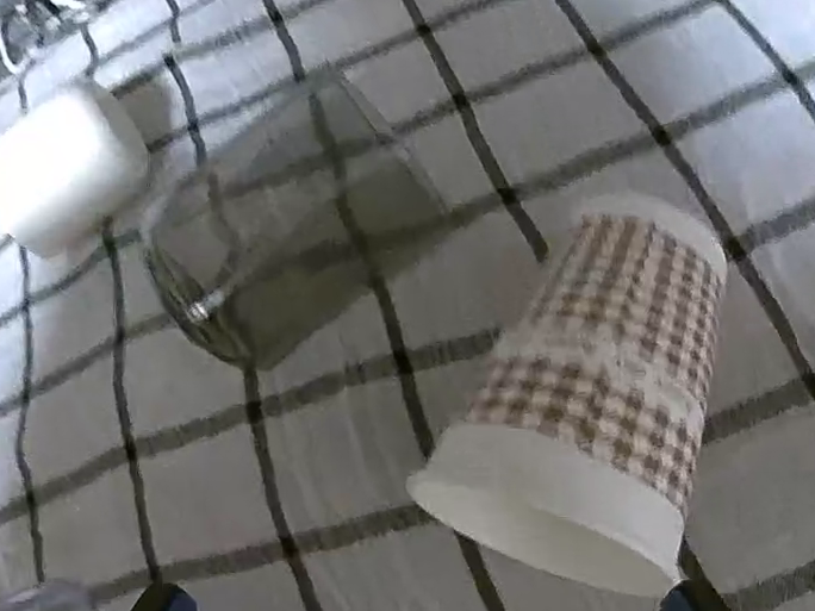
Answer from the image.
**A scan reads the image's pixels row by row starting from the top. Which does it reach first, the patterned paper cup located at x=571, y=457 or the white cup located at x=68, y=161?
a. the patterned paper cup
b. the white cup**
b

**Tapping the white cup located at x=68, y=161 on its right side as the camera sees it: will that move the white cup located at x=68, y=161 away from the patterned paper cup located at x=571, y=457?
a. no
b. yes**
b

**After a left-right flip of the image, is the white cup located at x=68, y=161 to the right or left of the patterned paper cup located at x=571, y=457?
a. right
b. left**
a

